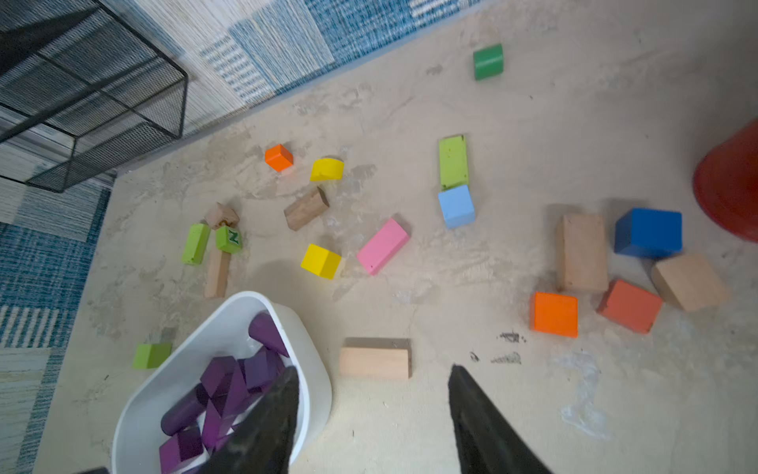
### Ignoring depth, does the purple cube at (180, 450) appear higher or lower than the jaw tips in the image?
The purple cube at (180, 450) is lower in the image.

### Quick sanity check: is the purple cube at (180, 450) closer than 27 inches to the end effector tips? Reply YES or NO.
YES

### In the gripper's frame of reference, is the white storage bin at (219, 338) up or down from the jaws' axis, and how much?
The gripper's vertical error to the white storage bin at (219, 338), expressed in its own frame, is 6.5 inches down.

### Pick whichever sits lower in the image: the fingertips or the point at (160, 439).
In the image, the point at (160, 439) appears lower than the fingertips.

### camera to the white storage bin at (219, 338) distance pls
The distance between the lens and the white storage bin is 12.9 inches.

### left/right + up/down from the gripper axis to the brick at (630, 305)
The alignment correction needed for the brick at (630, 305) in the gripper's own frame is 8.0 inches right and 2.1 inches down.

